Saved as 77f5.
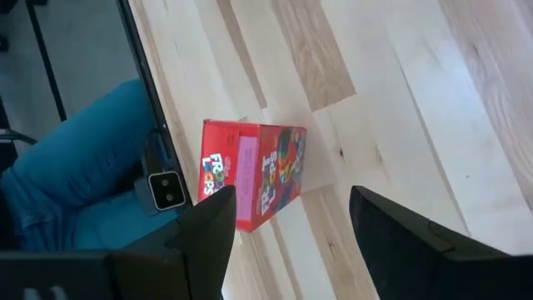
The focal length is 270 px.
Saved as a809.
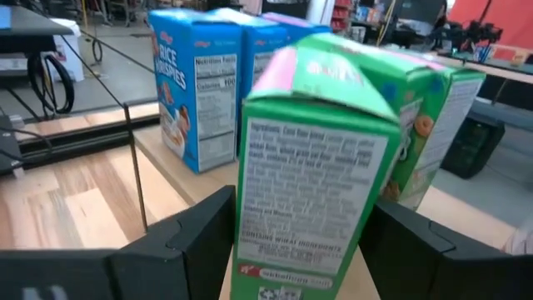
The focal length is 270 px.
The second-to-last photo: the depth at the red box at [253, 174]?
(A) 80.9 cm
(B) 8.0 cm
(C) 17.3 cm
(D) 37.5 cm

(C) 17.3 cm

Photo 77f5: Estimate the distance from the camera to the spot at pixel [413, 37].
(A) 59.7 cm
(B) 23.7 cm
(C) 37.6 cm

(B) 23.7 cm

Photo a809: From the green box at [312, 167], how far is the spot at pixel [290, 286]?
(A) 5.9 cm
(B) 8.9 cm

(A) 5.9 cm

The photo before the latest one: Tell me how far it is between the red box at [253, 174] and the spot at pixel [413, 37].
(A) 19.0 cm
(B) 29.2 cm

(A) 19.0 cm

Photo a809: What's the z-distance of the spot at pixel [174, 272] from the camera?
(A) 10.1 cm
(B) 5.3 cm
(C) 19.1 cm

(B) 5.3 cm

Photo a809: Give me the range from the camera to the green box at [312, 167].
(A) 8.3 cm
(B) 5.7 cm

(A) 8.3 cm

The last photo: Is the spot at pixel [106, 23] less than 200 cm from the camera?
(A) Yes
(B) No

(B) No

